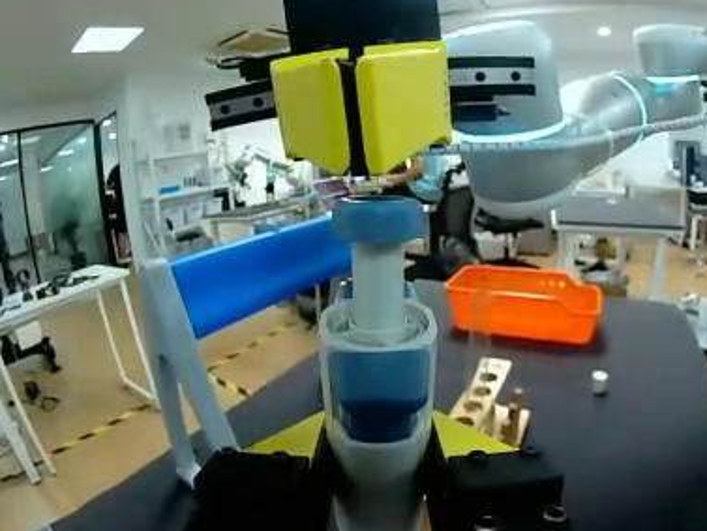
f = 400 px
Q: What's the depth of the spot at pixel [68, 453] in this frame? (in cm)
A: The distance from the camera to the spot at pixel [68, 453] is 139.6 cm.
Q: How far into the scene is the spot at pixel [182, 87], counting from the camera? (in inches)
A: In this image, the depth of the spot at pixel [182, 87] is roughly 179.5 in.
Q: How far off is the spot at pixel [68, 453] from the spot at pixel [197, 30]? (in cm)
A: The spot at pixel [68, 453] lies at a distance from the spot at pixel [197, 30] of about 375.4 cm.
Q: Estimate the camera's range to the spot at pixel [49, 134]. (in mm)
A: The spot at pixel [49, 134] sits 4301 mm from the camera.
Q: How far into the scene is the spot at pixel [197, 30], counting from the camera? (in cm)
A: From the lens, the spot at pixel [197, 30] is about 328.2 cm away.
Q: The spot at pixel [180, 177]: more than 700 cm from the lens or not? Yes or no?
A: No.
